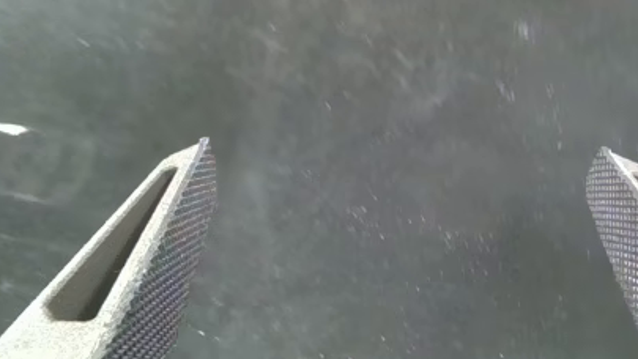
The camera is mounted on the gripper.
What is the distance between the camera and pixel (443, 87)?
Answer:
approximately 29.9cm
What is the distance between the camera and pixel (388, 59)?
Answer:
approximately 31.0cm
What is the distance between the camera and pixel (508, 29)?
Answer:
approximately 30.8cm
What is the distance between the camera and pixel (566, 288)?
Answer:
approximately 25.3cm
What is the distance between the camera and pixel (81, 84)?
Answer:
approximately 32.2cm
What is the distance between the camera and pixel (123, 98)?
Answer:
approximately 31.7cm
